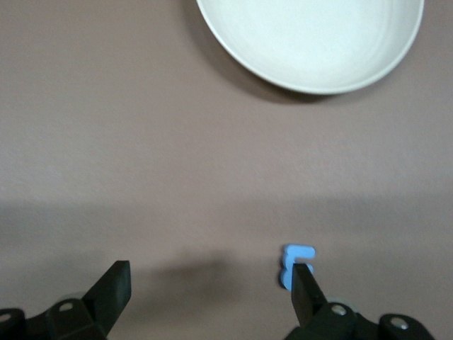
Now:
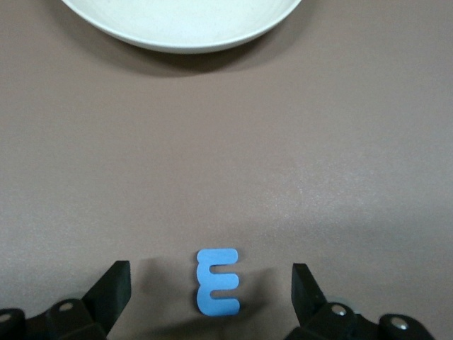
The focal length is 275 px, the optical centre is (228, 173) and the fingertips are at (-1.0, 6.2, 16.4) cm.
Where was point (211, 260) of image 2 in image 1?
[296, 253]
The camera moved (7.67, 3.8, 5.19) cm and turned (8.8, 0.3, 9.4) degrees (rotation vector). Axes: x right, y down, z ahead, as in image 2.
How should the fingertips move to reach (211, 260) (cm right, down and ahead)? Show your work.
Same point in image 1: (296, 253)
Lens distortion: small
With the camera's turn undone = (296, 253) rotated by (-8.8, -0.3, -9.4) degrees = (315, 288)
Shift in x = 315 - 211 = 104 px
Pixels from centre = 315 - 228 = 87 px
Depth = (focal length * move right - pixels from centre * move ahead) / shift = (275 * 7.67 - 87 * 5.19) / 104 = (2109.25 - 451.53) / 104 = 1657.72 / 104 = 15.9 cm
Right of the camera = (x - centre x) * depth / focal length = (211 - 228) * 15.9 / 275 = -1.0 cm
Down from the camera = (y - centre y) * depth / focal length = (260 - 173) * 15.9 / 275 = 5.0 cm
Offset = (right, down, depth) - fingertips = (-1.0, 5.0, 15.9) - (-1.0, 6.2, 16.4) = (0.0, -1.2, -0.5) cm
Is that point where the fingertips would close? maybe
